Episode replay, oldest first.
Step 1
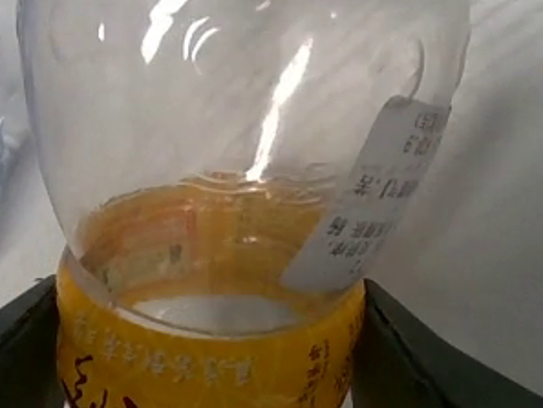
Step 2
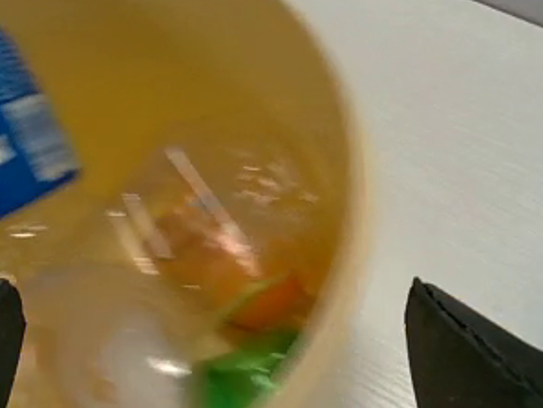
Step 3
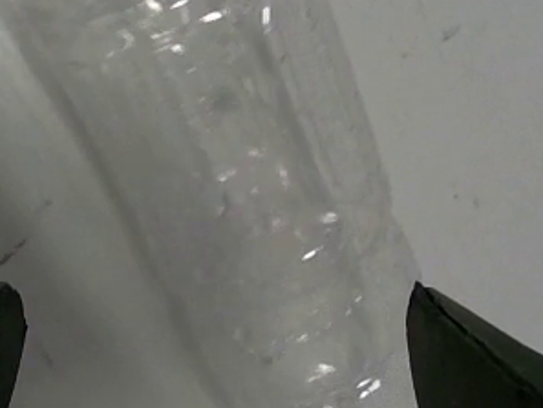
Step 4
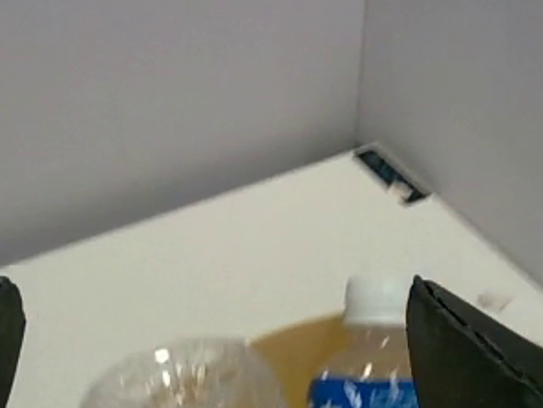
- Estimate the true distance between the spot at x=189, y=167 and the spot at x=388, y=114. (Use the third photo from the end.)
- approx. 0.230 m
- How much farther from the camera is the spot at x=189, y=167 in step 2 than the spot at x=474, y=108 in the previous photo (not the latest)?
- 0.081 m
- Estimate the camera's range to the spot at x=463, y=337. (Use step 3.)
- approx. 0.112 m
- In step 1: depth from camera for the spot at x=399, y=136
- approx. 0.121 m
